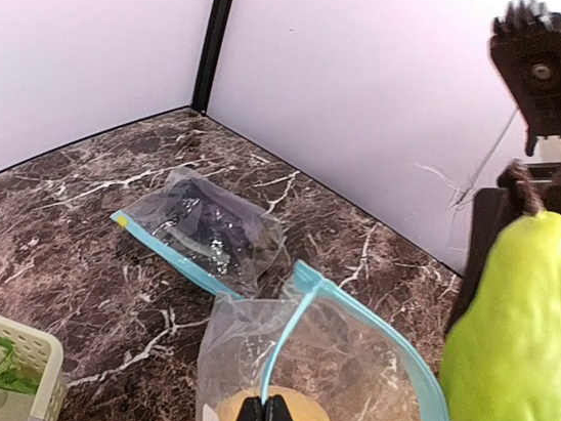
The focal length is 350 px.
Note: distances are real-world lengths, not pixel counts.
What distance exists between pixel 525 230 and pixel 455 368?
50 millimetres

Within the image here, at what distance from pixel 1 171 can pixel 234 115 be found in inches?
20.06

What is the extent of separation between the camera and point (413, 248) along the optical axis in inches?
22.80

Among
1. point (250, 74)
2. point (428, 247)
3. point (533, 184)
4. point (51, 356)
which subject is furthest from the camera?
point (250, 74)

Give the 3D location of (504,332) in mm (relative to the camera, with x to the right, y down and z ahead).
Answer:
(65, 34, 83)

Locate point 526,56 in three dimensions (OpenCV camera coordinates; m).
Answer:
(0.087, -0.054, 0.094)

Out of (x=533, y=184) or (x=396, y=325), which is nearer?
(x=533, y=184)

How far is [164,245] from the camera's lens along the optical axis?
0.38 metres

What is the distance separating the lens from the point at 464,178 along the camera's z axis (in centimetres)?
56.9

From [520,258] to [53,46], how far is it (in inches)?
23.45

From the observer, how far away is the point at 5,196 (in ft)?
1.27

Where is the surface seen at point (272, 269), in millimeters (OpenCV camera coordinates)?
(-10, 76, 447)

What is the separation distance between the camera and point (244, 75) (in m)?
0.72

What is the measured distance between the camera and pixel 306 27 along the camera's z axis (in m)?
0.61

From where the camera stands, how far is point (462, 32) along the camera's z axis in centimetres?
47.2

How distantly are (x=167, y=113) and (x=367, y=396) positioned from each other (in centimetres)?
67.1

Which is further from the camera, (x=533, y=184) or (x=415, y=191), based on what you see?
(x=415, y=191)

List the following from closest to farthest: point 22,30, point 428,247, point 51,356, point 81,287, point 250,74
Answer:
point 51,356 → point 81,287 → point 22,30 → point 428,247 → point 250,74

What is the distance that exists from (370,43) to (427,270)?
40.2 cm

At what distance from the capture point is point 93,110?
1.826 ft

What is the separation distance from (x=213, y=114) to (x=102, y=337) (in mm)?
624

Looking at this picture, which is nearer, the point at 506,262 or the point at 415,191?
the point at 506,262

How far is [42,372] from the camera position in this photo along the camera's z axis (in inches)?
9.26
